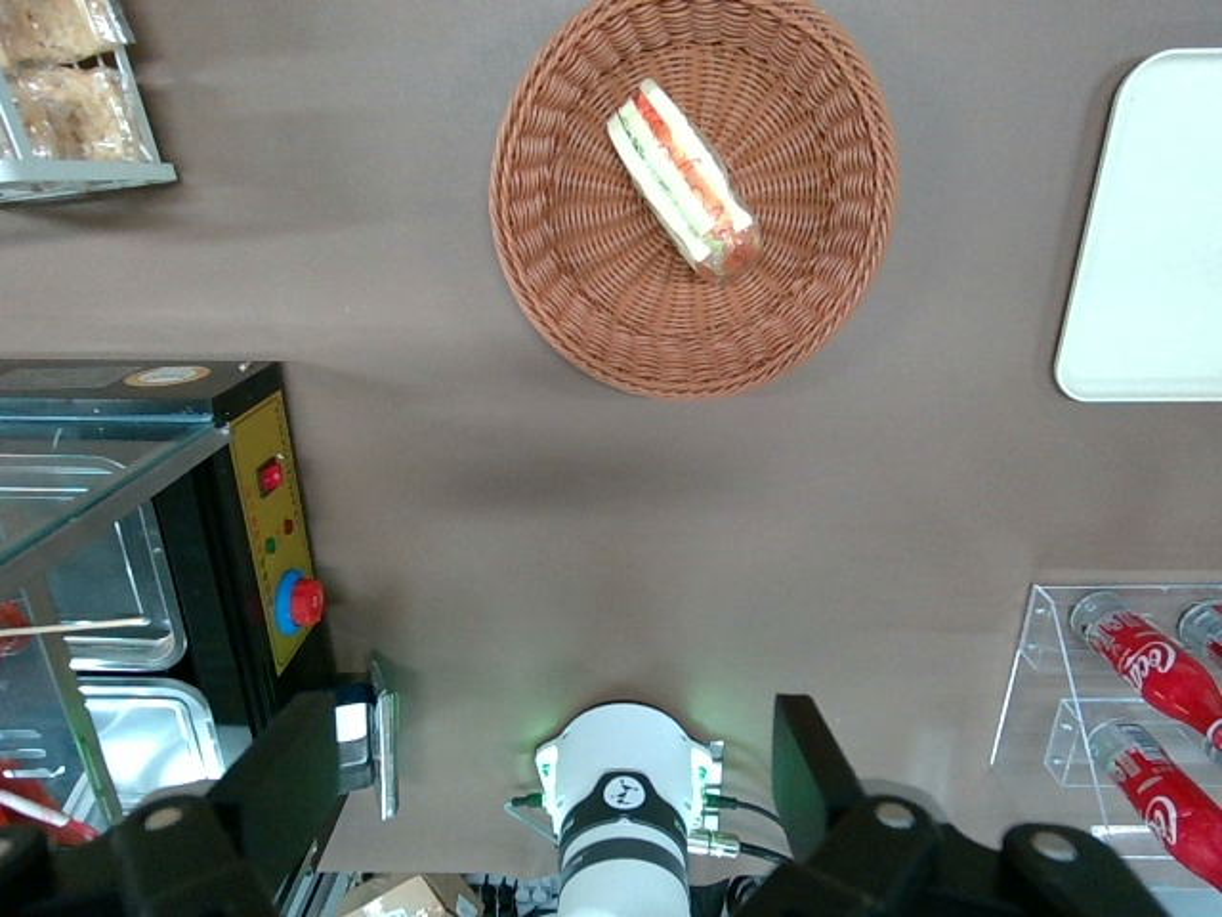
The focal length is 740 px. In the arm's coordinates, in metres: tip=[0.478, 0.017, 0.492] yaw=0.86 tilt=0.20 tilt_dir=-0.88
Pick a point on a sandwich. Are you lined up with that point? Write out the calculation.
Sandwich: pixel (682, 178)
Where the gripper would land: (617, 328)
Offset right in the picture ≈ 0.048 m
Offset up in the picture ≈ 0.114 m
Picture right, in the arm's axes = (cos(yaw), sin(yaw)) = (cos(0.86), sin(0.86)) = (0.652, 0.758)
Picture up, in the arm's axes = (-sin(yaw), cos(yaw)) = (-0.758, 0.652)
Move = offset right * picture right + offset up * picture up = 0.048 * (0.652, 0.758) + 0.114 * (-0.758, 0.652) = (-0.055, 0.111) m
New position = tip + move = (0.478, 0.017) + (-0.055, 0.111) = (0.423, 0.128) m
Length of the move = sqrt((-0.055)^2 + 0.111^2) = 0.124 m
Lined up (within 0.02 m)? 0.124 >= 0.02, so no
